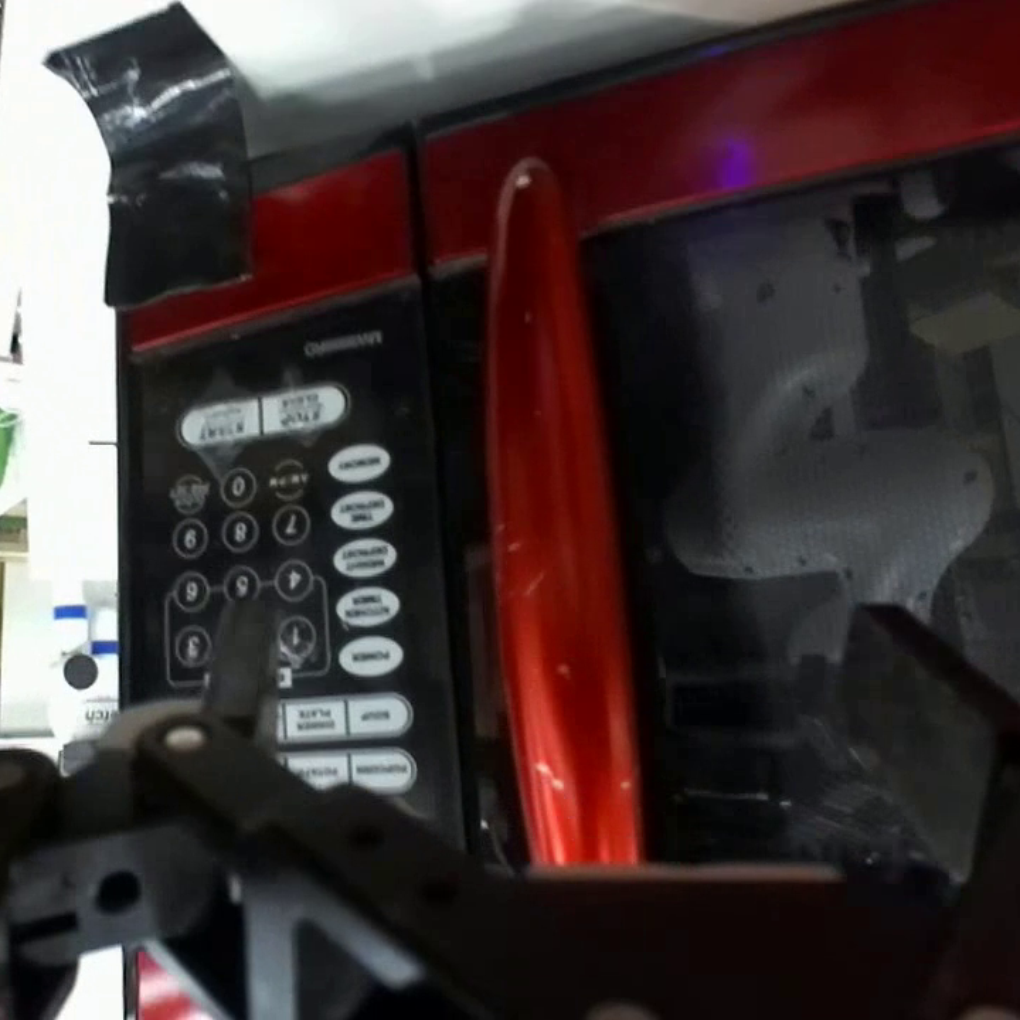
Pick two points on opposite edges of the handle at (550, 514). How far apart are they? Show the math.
Real span ≈ 2.8 cm
Opposite edges: (489, 521), (615, 507)
Span in the image = √((615 − 489)² + (521 − 507)²) = 127 px
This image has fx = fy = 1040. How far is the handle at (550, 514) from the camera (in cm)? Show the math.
Depth = focal length × real span ÷ span in the image = 1040 × 2.8 ÷ 127 = 22.9 cm
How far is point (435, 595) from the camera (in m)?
0.271
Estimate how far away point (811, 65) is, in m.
0.249
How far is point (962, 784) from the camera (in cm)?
12.9
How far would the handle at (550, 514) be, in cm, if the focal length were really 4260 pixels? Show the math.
Depth = focal length × real span ÷ span in the image = 4260 × 2.8 ÷ 127 = 93.9 cm
